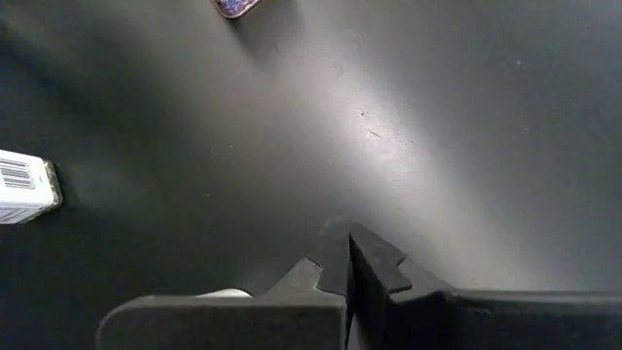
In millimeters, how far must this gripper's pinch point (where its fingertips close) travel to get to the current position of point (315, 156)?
133

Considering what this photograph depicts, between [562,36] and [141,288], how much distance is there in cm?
36.3

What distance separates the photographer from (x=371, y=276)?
0.069 meters

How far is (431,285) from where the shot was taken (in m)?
0.062

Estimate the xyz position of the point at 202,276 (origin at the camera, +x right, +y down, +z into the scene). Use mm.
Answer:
(-84, 74, 234)

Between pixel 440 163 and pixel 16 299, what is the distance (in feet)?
1.147

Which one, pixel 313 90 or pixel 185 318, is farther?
pixel 313 90

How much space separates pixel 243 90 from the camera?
0.253m

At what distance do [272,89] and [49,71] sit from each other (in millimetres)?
213

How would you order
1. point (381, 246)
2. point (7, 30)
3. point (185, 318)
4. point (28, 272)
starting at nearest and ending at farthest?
point (185, 318) → point (381, 246) → point (28, 272) → point (7, 30)

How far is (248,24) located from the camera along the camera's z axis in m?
0.262

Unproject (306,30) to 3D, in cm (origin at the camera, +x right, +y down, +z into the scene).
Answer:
(-0.7, -11.9, 25.4)

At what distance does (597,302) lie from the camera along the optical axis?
0.114 feet

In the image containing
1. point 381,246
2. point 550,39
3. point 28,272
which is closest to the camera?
point 381,246

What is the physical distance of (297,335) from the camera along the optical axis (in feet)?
0.117

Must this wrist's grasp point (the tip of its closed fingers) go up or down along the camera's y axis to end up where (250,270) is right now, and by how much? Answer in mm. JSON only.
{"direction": "down", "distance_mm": 49}

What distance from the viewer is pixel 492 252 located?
0.690 feet

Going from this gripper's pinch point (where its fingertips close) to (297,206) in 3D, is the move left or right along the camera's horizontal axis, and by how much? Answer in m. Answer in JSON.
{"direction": "left", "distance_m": 0.023}

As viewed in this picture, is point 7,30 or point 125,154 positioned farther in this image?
point 7,30

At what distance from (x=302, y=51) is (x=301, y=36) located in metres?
0.013

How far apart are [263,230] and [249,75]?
4.92 inches

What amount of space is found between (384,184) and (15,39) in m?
0.367

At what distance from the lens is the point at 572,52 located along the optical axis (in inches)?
8.75

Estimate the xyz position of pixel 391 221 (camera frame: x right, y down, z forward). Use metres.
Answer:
(0.054, 0.031, 0.222)

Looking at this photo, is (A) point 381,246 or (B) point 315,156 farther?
(B) point 315,156

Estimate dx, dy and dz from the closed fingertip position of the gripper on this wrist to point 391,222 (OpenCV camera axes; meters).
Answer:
(0.043, 0.013, 0.113)

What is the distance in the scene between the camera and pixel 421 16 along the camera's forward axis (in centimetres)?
24.2
